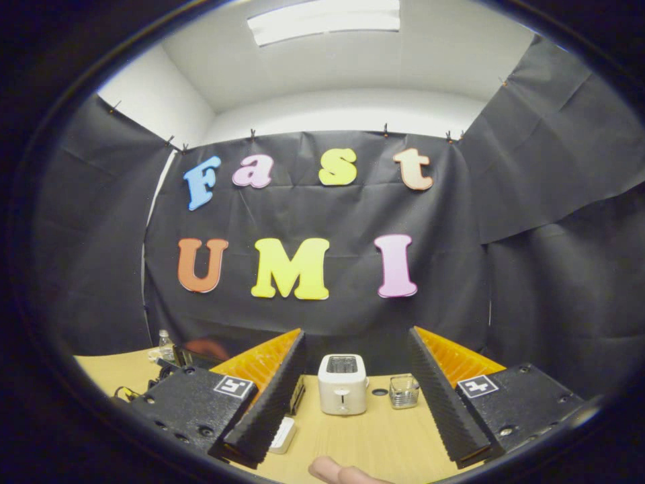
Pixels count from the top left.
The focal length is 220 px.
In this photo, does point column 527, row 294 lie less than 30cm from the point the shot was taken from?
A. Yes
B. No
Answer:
B.
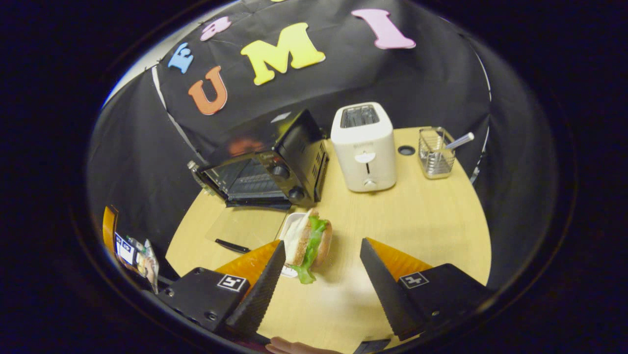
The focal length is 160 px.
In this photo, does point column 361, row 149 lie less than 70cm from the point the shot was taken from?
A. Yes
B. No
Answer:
A.
